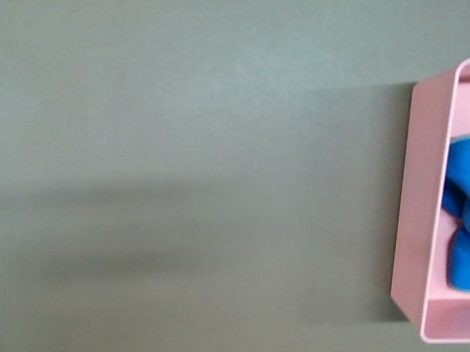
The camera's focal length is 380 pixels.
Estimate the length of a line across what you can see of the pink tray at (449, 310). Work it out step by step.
Real size ~ 31.4 cm
Edges: (444, 72), (444, 342)
Apparent size = 342 - 72 = 270 px
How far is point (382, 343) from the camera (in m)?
0.575
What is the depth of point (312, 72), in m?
0.479
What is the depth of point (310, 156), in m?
0.506
